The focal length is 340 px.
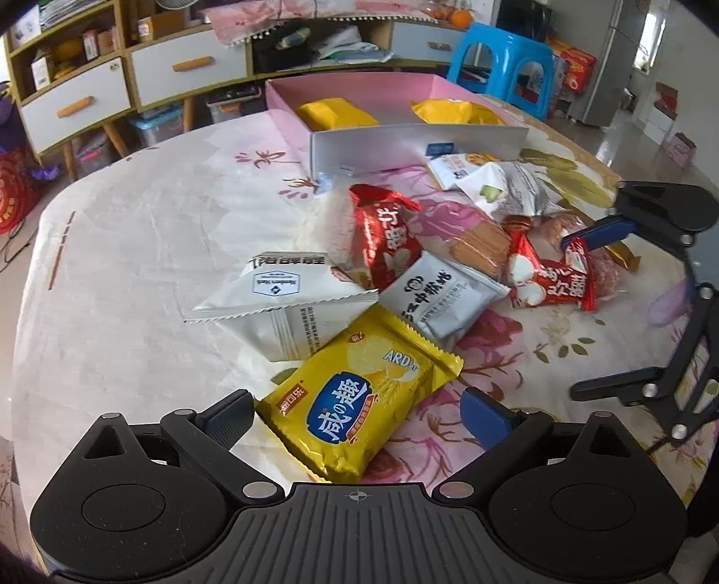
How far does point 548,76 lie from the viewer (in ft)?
3.033

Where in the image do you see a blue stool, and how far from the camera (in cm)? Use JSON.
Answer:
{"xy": [503, 59], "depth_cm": 84.7}

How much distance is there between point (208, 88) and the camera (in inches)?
32.31

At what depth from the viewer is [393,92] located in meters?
0.406

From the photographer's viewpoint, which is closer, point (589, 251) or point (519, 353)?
point (519, 353)

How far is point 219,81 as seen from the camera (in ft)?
2.695

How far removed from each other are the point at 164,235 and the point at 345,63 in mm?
1095

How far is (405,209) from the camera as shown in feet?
0.713

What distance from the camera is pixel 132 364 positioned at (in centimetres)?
16.6

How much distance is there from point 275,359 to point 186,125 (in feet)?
3.730

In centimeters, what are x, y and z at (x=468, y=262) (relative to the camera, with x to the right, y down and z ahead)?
(7.3, -3.3, 21.5)

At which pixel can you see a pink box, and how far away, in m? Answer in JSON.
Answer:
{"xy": [418, 135], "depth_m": 0.268}

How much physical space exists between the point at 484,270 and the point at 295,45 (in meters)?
1.082

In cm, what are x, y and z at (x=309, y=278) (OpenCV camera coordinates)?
(-2.2, -1.4, 14.5)

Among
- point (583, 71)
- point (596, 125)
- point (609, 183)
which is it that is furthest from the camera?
point (596, 125)

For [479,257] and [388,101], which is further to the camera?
[388,101]

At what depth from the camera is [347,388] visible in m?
0.146

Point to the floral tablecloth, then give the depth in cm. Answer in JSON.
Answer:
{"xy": [135, 252], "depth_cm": 21.7}

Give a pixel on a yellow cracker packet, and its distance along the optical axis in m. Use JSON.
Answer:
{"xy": [355, 404], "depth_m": 0.141}

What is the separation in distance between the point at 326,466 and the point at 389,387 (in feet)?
0.148

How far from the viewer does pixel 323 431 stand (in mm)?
134

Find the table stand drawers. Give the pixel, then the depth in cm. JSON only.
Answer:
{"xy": [189, 68], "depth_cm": 72.2}
